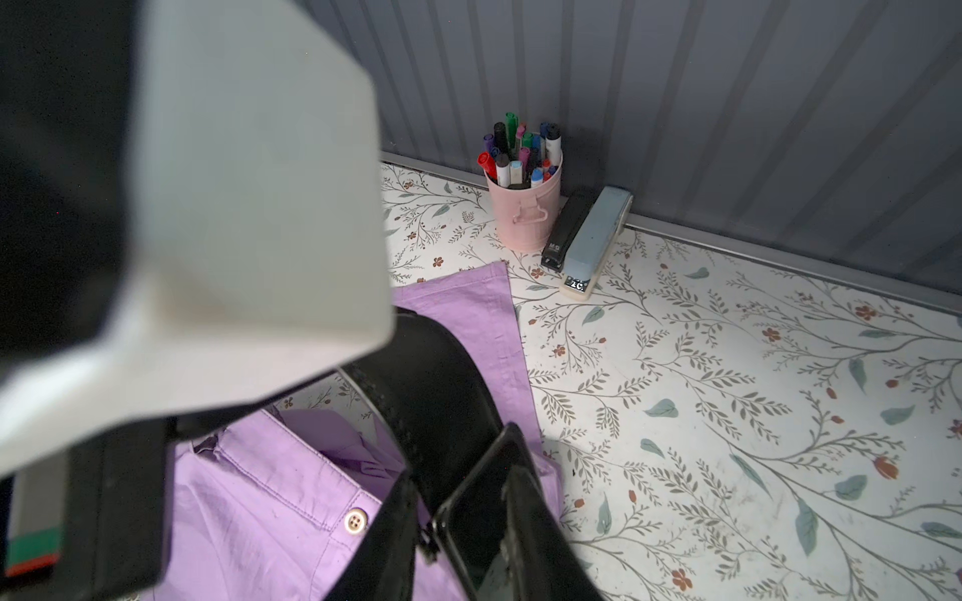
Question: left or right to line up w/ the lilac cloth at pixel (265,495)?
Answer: Left

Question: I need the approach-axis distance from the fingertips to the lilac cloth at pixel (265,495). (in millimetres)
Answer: 93 mm

